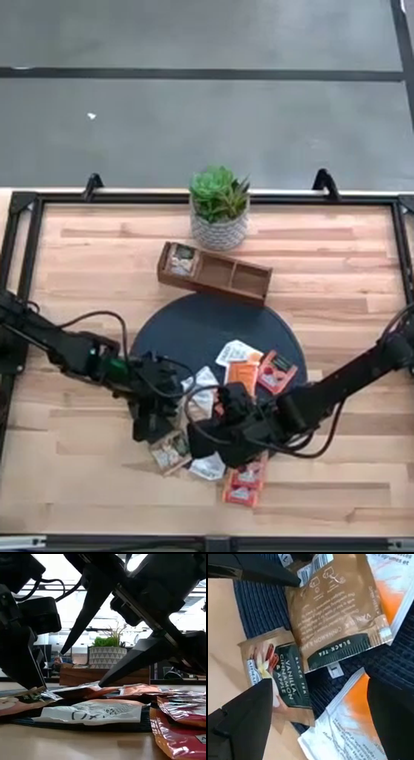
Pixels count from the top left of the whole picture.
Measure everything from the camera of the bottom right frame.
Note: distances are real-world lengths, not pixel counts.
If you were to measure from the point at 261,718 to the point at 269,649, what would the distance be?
0.096 metres

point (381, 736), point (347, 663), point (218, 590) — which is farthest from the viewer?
point (218, 590)

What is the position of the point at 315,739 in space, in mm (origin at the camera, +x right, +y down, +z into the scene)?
(3, 56, 162)

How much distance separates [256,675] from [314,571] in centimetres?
9.3

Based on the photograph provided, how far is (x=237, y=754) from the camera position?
63mm

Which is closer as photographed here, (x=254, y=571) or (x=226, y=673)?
(x=254, y=571)

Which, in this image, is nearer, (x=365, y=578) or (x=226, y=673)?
(x=365, y=578)

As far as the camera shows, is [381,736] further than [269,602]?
No

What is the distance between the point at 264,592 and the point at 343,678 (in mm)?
94

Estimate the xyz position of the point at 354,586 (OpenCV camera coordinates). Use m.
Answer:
(0.023, -0.038, 0.124)

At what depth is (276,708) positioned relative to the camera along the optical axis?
0.180 metres

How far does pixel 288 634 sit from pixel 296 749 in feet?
0.285

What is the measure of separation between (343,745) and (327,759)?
0.063 feet

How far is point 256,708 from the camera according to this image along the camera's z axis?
7.8 cm

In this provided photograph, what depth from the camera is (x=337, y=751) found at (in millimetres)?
151

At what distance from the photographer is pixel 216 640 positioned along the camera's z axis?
0.748ft

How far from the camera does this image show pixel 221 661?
22.6cm

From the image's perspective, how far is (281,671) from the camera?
0.169 metres

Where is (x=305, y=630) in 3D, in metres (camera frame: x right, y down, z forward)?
(-0.004, -0.017, 0.151)

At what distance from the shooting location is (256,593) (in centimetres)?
18.5

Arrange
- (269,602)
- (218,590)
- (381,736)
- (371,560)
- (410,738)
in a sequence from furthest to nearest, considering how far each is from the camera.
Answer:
(218,590), (269,602), (371,560), (381,736), (410,738)

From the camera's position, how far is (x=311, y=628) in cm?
14.7

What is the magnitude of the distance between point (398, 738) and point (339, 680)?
68 mm
